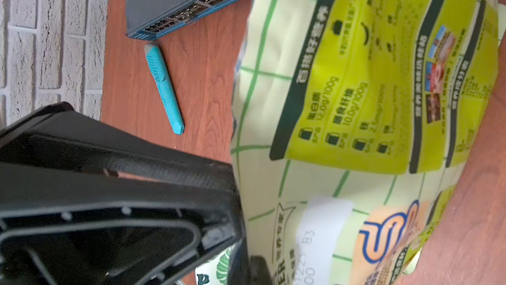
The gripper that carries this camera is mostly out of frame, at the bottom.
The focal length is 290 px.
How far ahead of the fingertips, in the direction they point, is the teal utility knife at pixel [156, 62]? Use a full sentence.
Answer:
The forward offset of the teal utility knife from the gripper's fingertips along the approach axis is 39.0 centimetres.
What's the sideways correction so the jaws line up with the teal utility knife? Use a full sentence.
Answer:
The side-to-side move that centers the gripper on the teal utility knife is 16.0 centimetres left.
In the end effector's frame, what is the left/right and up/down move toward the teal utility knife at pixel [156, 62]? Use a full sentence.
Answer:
The sideways and vertical offset from the gripper's axis to the teal utility knife at pixel [156, 62] is 16.0 centimetres left and 6.1 centimetres down.
